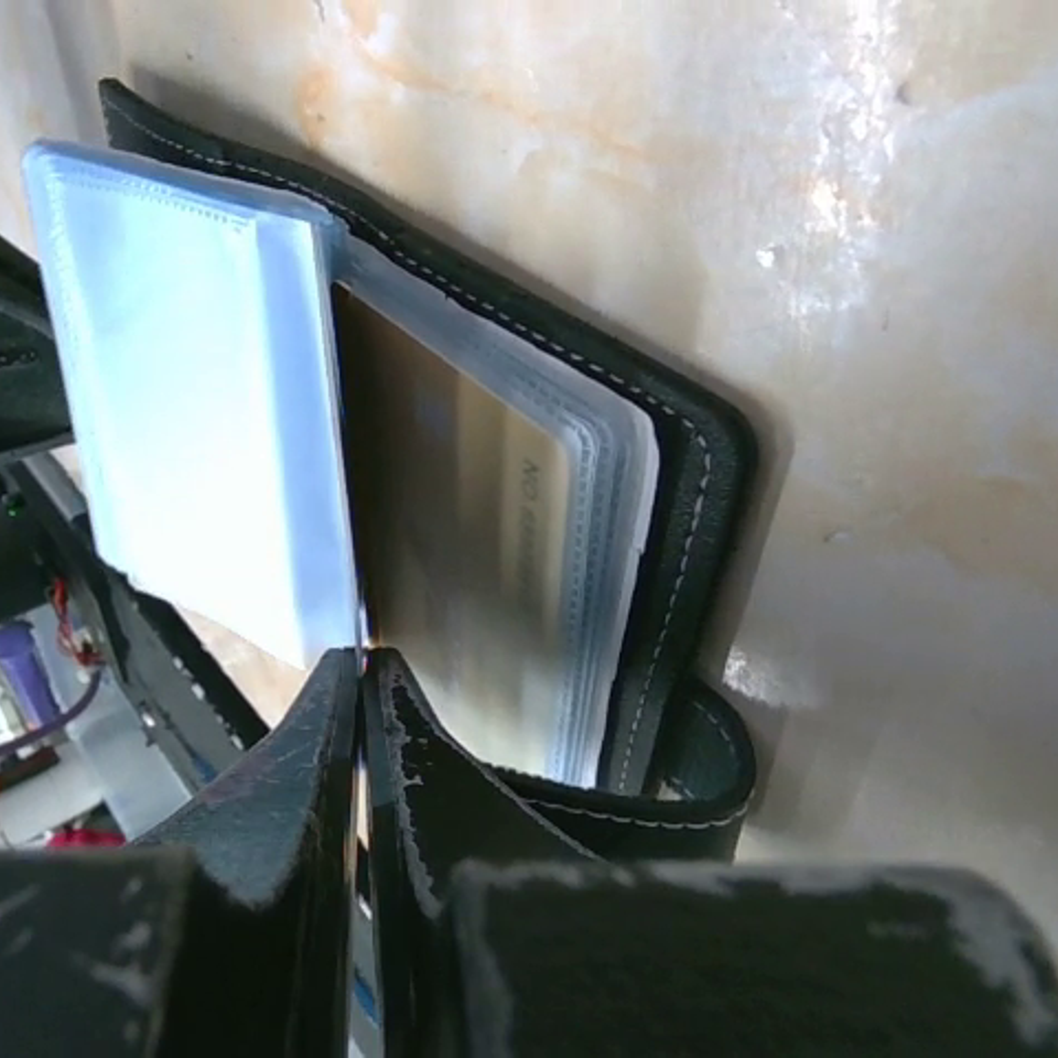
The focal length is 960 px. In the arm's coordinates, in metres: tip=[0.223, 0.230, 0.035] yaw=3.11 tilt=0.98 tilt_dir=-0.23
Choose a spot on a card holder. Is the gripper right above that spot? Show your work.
Card holder: at (704, 439)
Where the gripper would land: (467, 616)
Error right in the image ≈ 0.034 m
Error up in the image ≈ 0.055 m
Image right, in the arm's axes = (cos(yaw), sin(yaw)) = (cos(3.11), sin(3.11)) = (-1.000, 0.032)
Image up, in the arm's axes = (-sin(yaw), cos(yaw)) = (-0.032, -1.000)
Move = error right × image right + error up × image up = 0.034 × (-1.000, 0.032) + 0.055 × (-0.032, -1.000) = (-0.036, -0.054) m
New position = tip + move = (0.223, 0.230) + (-0.036, -0.054) = (0.187, 0.176) m
Length of the move = √((-0.036)² + (-0.054)²) = 0.065 m
Lined up (within 0.02 m)? 0.065 ≥ 0.02, so no
